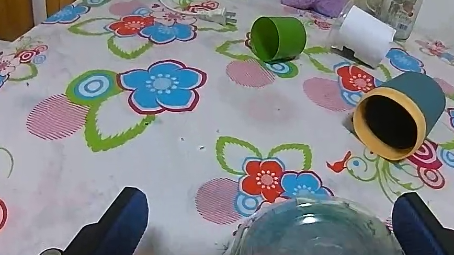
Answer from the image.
Q1. How wide is the green cup at pixel column 277, row 39, so I know how far to open the claw, in inches? Round it. Digits only.
A1. 3

Q2. Estimate the distance between the camera and the green cup at pixel column 277, row 39. I need it in inches. Round it. Digits only.
A2. 15

